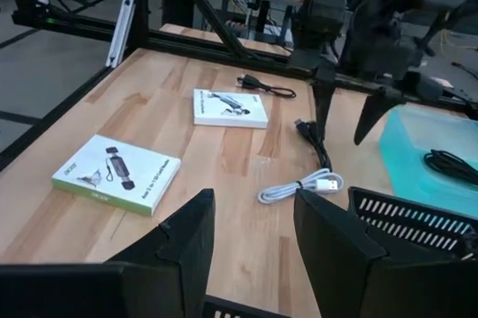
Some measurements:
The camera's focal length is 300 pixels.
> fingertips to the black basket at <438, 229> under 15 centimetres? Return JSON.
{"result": false}
